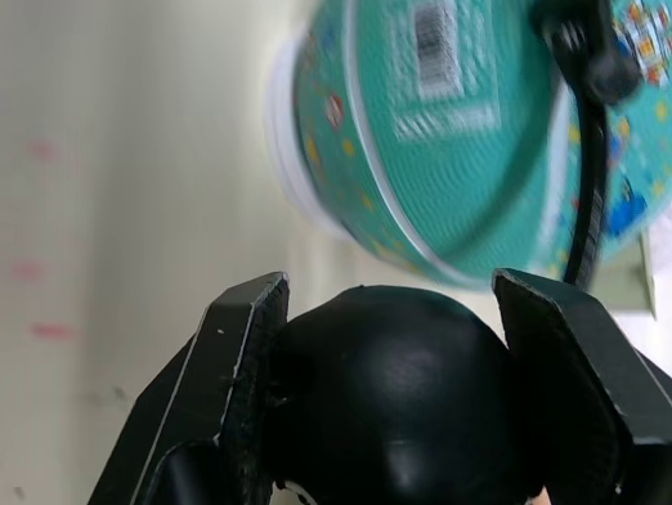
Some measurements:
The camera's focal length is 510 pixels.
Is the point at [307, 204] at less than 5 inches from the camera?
No

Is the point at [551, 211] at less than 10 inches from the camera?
Yes

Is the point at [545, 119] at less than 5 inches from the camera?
No

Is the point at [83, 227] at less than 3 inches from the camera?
No

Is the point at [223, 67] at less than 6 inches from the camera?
No

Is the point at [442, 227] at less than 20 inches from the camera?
Yes

